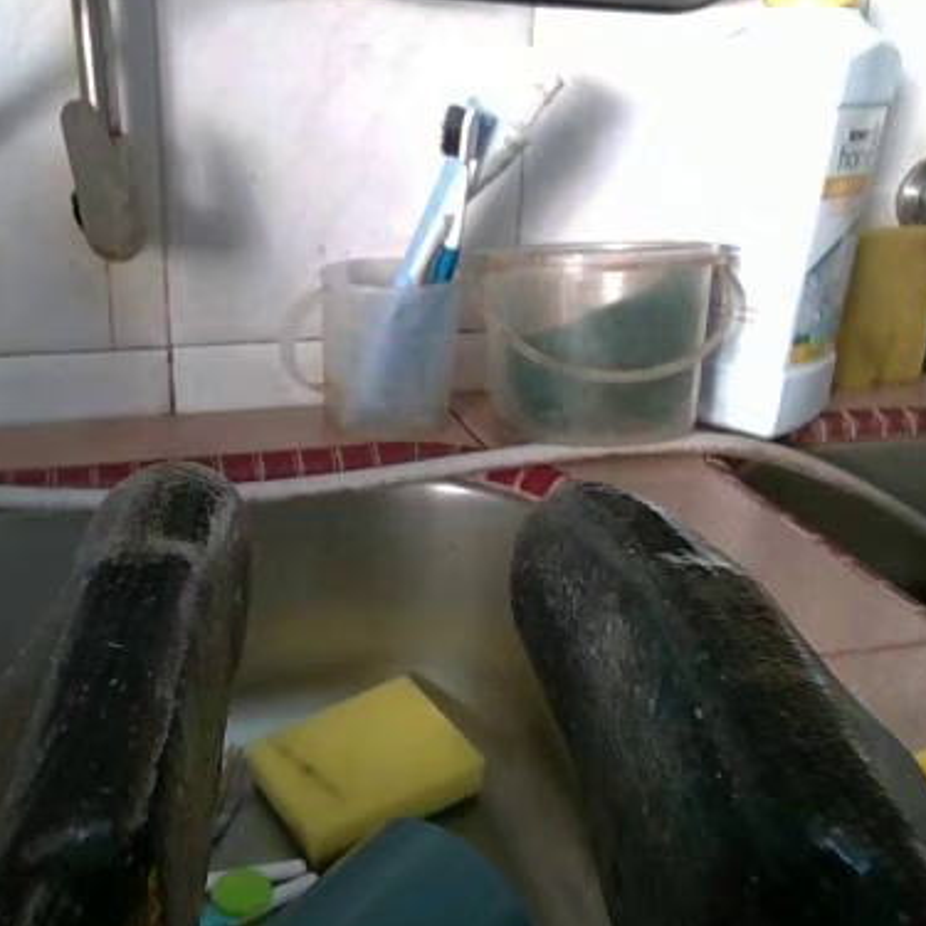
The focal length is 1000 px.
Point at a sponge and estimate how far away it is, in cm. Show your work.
Pixel: (381, 756)
Edge pixels: (275, 809), (452, 728)
Span in the image = sqrt((452 - 275)^2 + (809 - 728)^2) = 195 px
Real span: about 9.2 cm
Distance = focal length * real span / span in the image = 1000 * 9.2 / 195 = 47.2 cm
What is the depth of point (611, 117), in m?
0.526
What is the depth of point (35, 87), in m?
0.457
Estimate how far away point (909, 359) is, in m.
0.582
